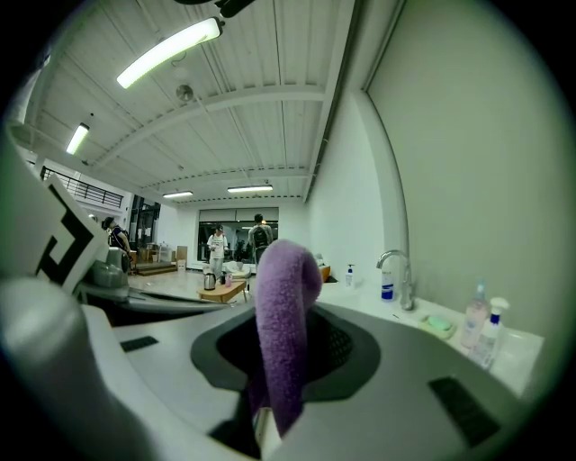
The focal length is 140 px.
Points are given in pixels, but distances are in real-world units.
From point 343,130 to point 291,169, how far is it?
1867mm

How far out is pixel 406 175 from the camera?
0.67 meters

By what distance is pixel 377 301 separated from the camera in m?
0.57

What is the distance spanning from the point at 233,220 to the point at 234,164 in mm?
2173

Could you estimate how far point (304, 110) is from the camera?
1.50m

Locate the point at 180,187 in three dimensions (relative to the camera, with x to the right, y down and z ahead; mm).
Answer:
(-3074, -1253, 3126)

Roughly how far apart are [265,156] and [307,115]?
1.23 m

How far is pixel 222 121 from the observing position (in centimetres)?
159.1

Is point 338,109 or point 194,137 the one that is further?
point 194,137

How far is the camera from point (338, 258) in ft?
5.08

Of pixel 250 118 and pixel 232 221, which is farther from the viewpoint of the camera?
pixel 232 221

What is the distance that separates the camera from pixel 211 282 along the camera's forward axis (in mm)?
1626

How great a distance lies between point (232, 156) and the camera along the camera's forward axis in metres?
2.47

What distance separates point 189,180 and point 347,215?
3.99m

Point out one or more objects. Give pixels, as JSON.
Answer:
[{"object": "purple cloth", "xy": [285, 296]}]

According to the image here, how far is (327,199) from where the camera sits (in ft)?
6.94

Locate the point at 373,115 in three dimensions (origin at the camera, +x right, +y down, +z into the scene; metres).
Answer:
(0.713, -0.987, 0.828)

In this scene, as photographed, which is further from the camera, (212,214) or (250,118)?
(212,214)
